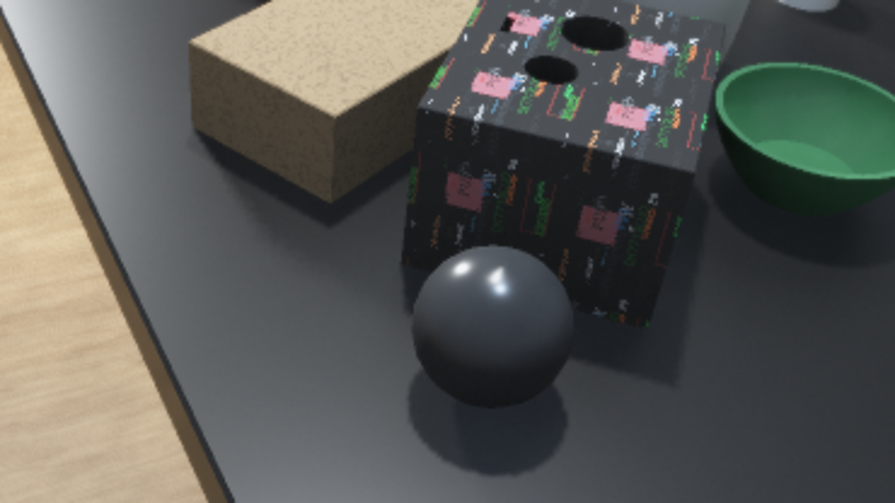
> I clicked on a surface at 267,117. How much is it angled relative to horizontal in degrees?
90 deg
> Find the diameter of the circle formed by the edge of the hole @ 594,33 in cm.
3 centimetres
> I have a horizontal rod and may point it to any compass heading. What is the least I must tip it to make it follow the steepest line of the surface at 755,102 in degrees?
61 deg
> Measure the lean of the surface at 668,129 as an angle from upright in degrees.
90 deg
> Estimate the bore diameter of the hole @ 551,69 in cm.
2 centimetres
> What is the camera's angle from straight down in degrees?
51 deg
